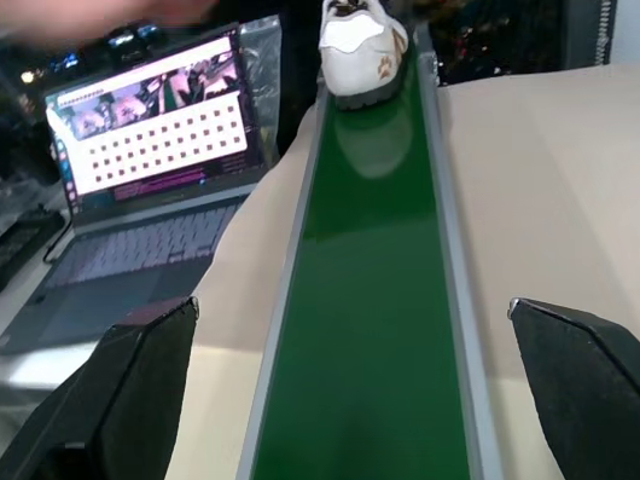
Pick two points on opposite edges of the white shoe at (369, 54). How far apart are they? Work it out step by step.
Actual size ≈ 7.5 cm
Opposite edges: (321, 54), (405, 54)
Size in the image = 405 − 321 = 84 px
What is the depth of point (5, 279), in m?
0.57
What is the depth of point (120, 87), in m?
0.59
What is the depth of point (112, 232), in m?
0.58
